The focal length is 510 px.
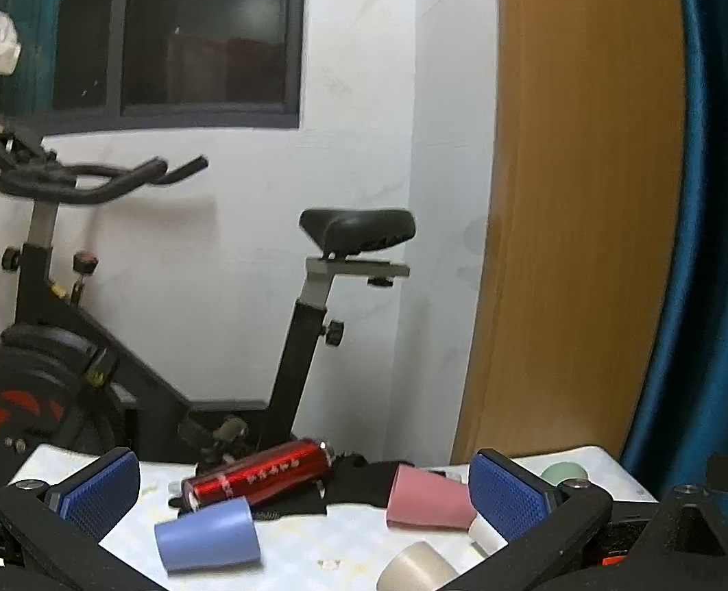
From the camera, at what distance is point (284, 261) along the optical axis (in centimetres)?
123.0

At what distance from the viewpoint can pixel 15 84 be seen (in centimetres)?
110.4

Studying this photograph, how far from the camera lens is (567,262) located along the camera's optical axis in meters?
0.684

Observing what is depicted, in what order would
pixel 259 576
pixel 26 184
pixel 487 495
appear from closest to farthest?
pixel 487 495 → pixel 259 576 → pixel 26 184

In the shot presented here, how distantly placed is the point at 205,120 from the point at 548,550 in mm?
1255

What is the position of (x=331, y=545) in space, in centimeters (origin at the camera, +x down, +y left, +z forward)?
(28.3, 3.2, 53.1)

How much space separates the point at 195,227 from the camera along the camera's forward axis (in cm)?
117.6

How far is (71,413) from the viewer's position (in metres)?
0.921

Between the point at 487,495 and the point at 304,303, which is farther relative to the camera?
the point at 304,303

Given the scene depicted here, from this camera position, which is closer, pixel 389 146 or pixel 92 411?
pixel 92 411

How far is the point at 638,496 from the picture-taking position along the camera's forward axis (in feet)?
2.075

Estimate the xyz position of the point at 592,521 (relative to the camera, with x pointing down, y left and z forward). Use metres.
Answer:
(0.041, -0.043, 0.081)

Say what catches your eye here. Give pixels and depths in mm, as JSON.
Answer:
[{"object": "white wall", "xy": [381, 144], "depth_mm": 1200}]

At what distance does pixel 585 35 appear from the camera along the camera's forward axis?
0.599 meters

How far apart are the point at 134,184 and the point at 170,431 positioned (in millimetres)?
556

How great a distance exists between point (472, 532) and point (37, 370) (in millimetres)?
890

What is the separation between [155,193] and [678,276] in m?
1.111

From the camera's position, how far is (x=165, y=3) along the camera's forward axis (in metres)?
1.115
